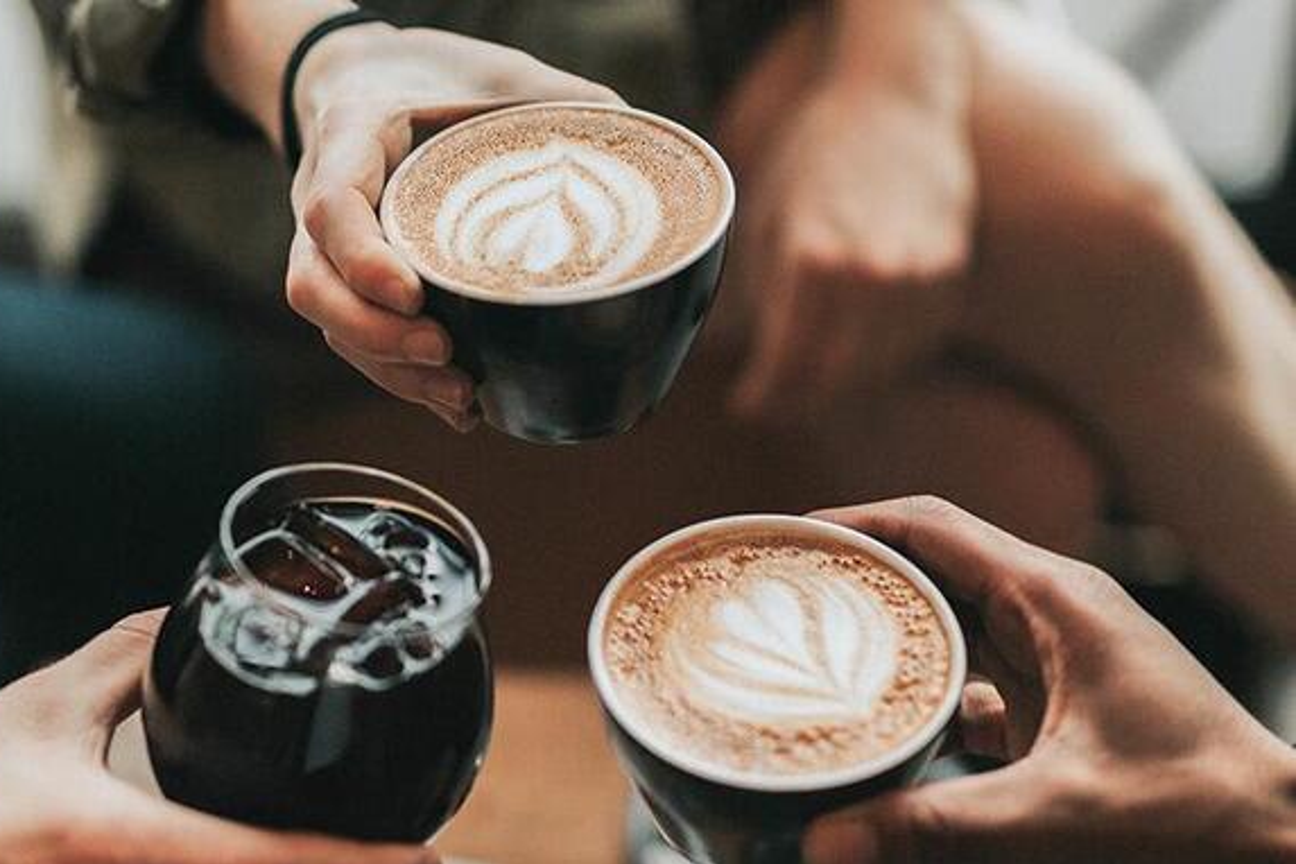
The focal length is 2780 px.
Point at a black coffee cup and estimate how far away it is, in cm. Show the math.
Position in the image: (738, 797)
Edge pixels: (670, 842), (914, 566)
Size in pixels = sqrt((914 - 670)**2 + (842 - 566)**2) = 368 px
Real size ~ 9.3 cm
Distance from the camera = focal length * real size / size in pixels = 2780 * 9.3 / 368 = 70.3 cm
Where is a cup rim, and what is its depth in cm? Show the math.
Position in the image: (806, 776)
Edge pixels: (589, 650), (964, 672)
Size in pixels = sqrt((964 - 589)**2 + (672 - 650)**2) = 376 px
Real size ~ 9.4 cm
Distance from the camera = focal length * real size / size in pixels = 2780 * 9.4 / 376 = 69.5 cm
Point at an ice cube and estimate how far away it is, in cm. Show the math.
Position in the image: (292, 568)
Edge pixels: (247, 548), (347, 591)
Size in pixels = sqrt((347 - 247)**2 + (591 - 548)**2) = 109 px
Real size ~ 2.8 cm
Distance from the camera = focal length * real size / size in pixels = 2780 * 2.8 / 109 = 71.4 cm
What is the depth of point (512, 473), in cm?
83.5
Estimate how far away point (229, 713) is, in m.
0.689
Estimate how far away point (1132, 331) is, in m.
1.071
